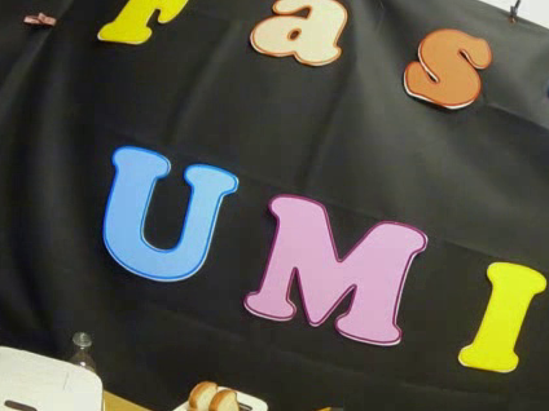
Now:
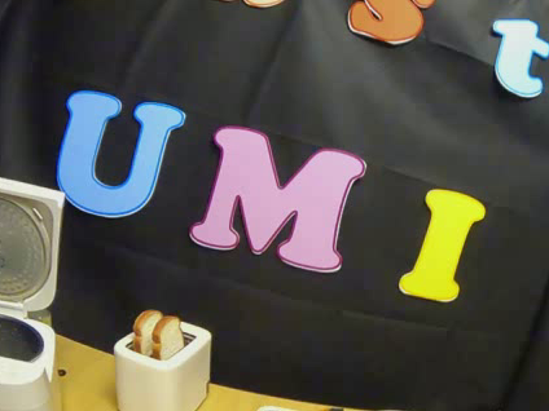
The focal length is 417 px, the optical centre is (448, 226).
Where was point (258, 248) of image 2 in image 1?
[315, 320]
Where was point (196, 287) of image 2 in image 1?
[250, 356]
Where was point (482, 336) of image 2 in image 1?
[541, 405]
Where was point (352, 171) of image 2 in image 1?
[413, 245]
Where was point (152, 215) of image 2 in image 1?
[204, 281]
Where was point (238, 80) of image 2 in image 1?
[293, 145]
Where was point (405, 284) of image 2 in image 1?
[465, 357]
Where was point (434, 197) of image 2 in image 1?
[496, 270]
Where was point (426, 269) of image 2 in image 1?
[486, 341]
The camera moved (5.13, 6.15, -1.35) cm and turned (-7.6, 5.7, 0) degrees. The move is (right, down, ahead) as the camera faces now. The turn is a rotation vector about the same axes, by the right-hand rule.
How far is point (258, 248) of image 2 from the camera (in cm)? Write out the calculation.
Match in image 1: (315, 320)
Lens distortion: too large to triangulate
Depth by eye ≈ 86.1 cm
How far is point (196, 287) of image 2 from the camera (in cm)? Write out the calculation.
Match in image 1: (250, 356)
Lens distortion: too large to triangulate
Depth by eye ≈ 81.1 cm
